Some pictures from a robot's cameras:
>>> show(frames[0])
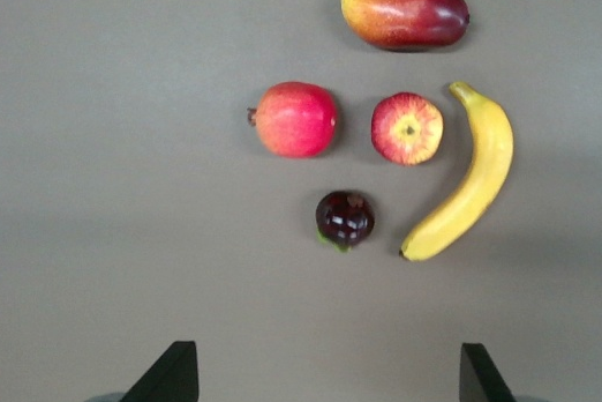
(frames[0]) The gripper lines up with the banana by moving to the right.
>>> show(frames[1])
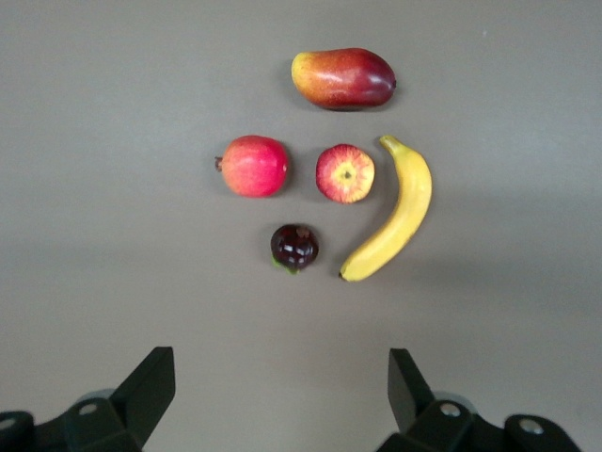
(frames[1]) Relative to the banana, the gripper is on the left.
